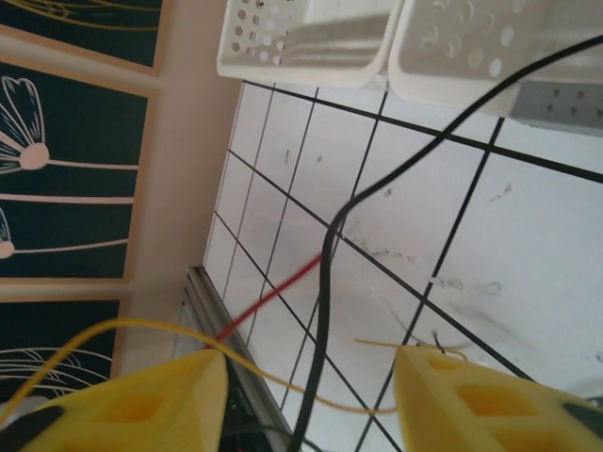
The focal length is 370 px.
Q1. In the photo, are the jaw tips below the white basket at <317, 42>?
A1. Yes.

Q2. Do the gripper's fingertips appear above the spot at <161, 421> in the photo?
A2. Yes.

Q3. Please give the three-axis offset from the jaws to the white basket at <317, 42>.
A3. Right by 12 mm, up by 75 mm, forward by 341 mm.

